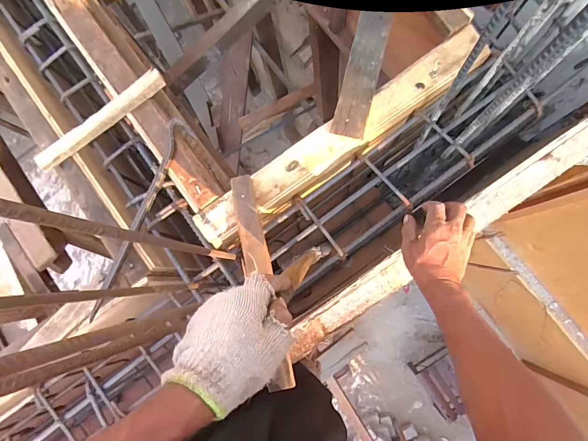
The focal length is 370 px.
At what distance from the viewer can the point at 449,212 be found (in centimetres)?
52.3

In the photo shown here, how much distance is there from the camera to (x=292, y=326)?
605 millimetres

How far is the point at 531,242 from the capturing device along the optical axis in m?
1.652

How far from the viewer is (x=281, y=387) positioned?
53.5 cm

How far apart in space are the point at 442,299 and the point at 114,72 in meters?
0.686

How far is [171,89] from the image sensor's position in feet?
3.746

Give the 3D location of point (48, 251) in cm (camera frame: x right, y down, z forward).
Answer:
(-72.2, 9.0, 107.7)

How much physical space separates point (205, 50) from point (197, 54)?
0.104ft

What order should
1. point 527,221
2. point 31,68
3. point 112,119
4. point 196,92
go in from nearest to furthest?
1. point 112,119
2. point 31,68
3. point 527,221
4. point 196,92

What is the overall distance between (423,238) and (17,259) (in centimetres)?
114.4

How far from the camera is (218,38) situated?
111.0 cm

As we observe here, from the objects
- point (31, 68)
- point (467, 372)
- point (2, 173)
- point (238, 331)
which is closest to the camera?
point (238, 331)

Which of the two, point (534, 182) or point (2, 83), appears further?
point (2, 83)

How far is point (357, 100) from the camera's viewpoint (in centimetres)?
62.9

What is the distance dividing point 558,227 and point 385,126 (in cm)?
119.9

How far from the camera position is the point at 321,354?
1905mm

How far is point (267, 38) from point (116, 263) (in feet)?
6.258

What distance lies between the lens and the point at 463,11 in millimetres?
635

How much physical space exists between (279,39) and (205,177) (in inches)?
73.65

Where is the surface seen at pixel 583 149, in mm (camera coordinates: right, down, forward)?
(457, -112, 579)

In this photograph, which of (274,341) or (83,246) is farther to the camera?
(83,246)

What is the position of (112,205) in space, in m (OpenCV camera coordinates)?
(-0.334, -0.028, 0.675)

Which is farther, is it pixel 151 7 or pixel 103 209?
pixel 151 7
